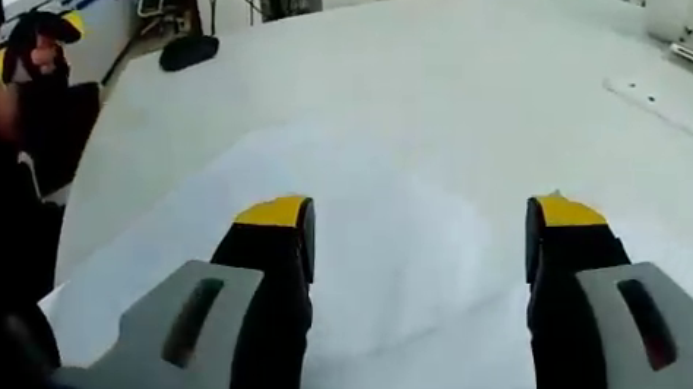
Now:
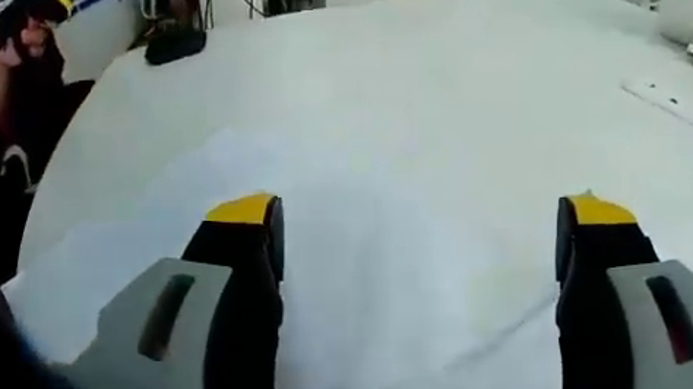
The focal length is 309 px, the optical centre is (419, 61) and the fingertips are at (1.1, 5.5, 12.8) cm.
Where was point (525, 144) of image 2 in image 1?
[519, 141]
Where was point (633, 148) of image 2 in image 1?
[612, 145]
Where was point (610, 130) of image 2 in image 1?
[592, 129]
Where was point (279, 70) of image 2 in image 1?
[295, 75]
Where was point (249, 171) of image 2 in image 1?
[277, 171]
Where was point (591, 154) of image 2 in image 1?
[575, 150]
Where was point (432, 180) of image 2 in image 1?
[441, 172]
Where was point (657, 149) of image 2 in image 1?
[633, 146]
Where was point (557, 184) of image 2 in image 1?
[546, 177]
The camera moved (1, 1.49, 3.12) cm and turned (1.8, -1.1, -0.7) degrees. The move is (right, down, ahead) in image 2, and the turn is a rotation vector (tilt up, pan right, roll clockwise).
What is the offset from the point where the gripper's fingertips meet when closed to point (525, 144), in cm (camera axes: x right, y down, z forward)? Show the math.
Match in image 1: (519, 141)
Lens distortion: small
With the camera's turn undone = (519, 141) rotated by (-1.8, 1.1, 0.7) degrees = (525, 153)
Parallax in y = 153 − 144 = 9 px, too small to triangulate
Depth ≈ 20.0 cm
Right of the camera ≈ 7.4 cm
Down from the camera ≈ 5.7 cm
From the fingertips = (right, down, depth) − fingertips = (7.4, 5.7, 20.0) − (1.1, 5.5, 12.8) = (6.3, 0.2, 7.2) cm
Would closing now pinch that exact spot? no
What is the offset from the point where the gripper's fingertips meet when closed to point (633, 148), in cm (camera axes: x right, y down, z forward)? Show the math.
Match in image 1: (612, 145)
Lens distortion: too large to triangulate
Depth ≈ 18.6 cm
Right of the camera ≈ 16.3 cm
Down from the camera ≈ 6.6 cm
From the fingertips = (right, down, depth) − fingertips = (16.3, 6.6, 18.6) − (1.1, 5.5, 12.8) = (15.2, 1.1, 5.8) cm
Would closing now pinch that exact spot? no
